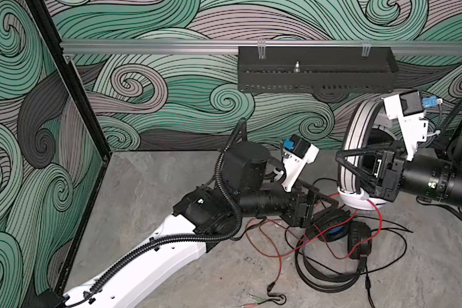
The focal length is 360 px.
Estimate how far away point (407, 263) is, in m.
0.98
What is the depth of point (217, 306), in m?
0.90
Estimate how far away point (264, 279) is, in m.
0.95
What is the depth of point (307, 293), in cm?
92.7
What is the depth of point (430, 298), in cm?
91.2
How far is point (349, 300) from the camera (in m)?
0.91
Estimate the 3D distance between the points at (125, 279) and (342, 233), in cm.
67.7
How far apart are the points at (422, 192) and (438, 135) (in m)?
0.08
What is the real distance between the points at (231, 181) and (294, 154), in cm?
12.5
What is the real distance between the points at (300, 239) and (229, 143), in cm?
50.7
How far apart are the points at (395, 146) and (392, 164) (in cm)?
4.7
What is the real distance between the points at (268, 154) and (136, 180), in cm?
73.7
